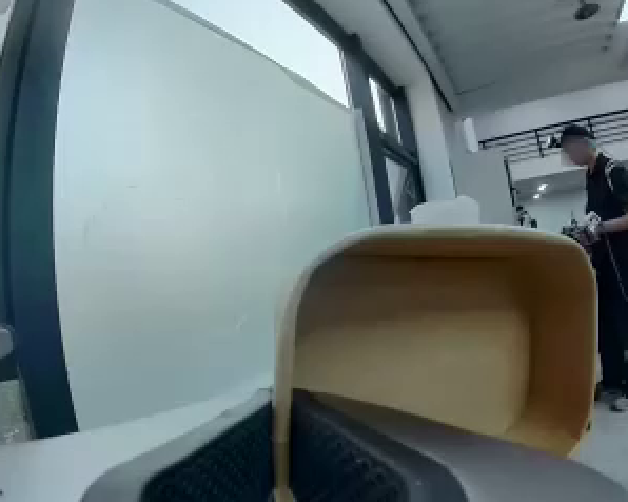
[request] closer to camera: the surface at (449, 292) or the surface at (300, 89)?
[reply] surface at (449, 292)
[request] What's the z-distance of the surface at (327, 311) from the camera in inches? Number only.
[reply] 5.2
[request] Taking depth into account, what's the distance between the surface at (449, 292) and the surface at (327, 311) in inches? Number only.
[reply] 2.5
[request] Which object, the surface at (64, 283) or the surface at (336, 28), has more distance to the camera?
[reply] surface at (336, 28)
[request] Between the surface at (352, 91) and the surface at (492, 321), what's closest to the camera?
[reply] surface at (492, 321)
